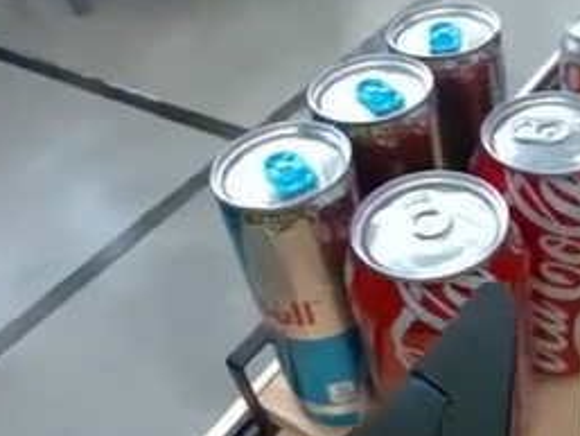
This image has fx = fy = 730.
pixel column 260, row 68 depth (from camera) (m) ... 2.7
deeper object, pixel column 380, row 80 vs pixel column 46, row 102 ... pixel column 46, row 102
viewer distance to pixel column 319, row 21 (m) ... 2.9
